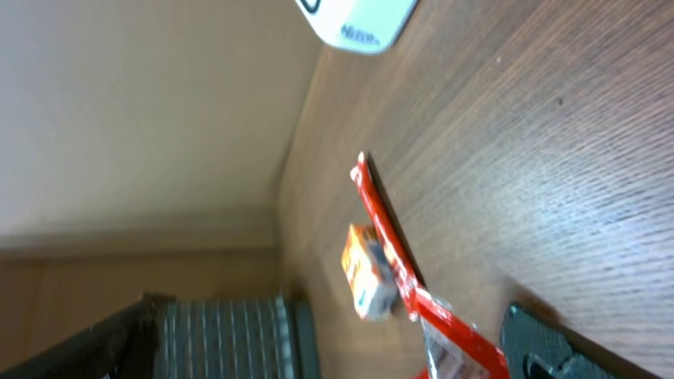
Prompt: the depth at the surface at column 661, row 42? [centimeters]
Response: 12 cm.

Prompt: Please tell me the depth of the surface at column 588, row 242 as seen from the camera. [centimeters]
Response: 15 cm.

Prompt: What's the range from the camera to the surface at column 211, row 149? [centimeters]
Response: 69 cm.

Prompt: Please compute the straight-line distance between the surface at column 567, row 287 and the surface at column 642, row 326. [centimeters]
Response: 3 cm.

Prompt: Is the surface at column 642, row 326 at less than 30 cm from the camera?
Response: Yes.

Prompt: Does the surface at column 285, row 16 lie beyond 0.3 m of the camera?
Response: Yes.

